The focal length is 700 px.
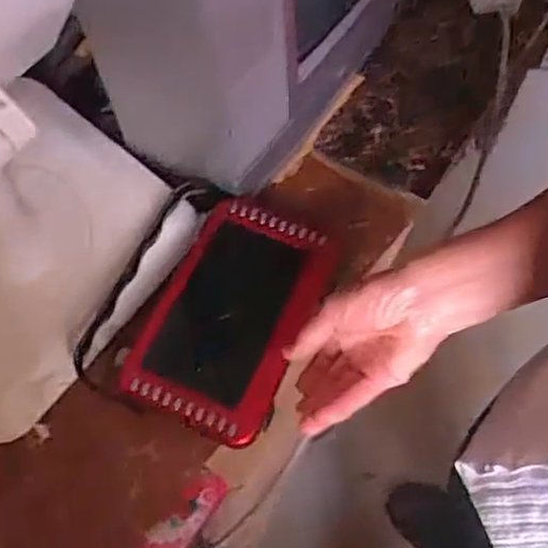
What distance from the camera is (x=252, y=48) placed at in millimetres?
791

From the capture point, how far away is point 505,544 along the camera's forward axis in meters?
0.471

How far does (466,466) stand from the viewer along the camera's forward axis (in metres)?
0.510

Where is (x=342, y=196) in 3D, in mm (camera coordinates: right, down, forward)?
(68, -77, 699)

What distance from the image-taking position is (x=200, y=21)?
738mm

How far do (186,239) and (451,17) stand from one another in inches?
15.58

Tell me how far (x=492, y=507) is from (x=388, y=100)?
439mm

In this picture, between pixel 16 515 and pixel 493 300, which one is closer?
pixel 493 300

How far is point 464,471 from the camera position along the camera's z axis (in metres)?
0.515

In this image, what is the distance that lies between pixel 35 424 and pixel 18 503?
6.3 cm

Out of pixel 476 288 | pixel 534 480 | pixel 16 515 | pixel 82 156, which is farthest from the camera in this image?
pixel 82 156

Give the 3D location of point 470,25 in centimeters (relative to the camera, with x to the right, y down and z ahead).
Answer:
(21.5, -27.1, 76.9)

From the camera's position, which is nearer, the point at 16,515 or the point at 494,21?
the point at 16,515

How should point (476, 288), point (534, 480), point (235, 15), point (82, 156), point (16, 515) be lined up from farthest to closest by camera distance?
1. point (235, 15)
2. point (82, 156)
3. point (16, 515)
4. point (476, 288)
5. point (534, 480)

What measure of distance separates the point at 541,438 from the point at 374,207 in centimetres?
33.2

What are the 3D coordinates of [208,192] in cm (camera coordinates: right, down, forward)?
(-6.2, -7.7, 66.2)

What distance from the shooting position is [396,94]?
762 millimetres

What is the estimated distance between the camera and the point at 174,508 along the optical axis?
0.577 metres

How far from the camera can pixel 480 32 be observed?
2.517 ft

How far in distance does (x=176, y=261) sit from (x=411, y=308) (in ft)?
0.772

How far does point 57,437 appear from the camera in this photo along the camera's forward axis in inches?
23.31

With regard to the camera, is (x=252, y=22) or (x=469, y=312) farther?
(x=252, y=22)

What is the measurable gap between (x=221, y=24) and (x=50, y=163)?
251 millimetres
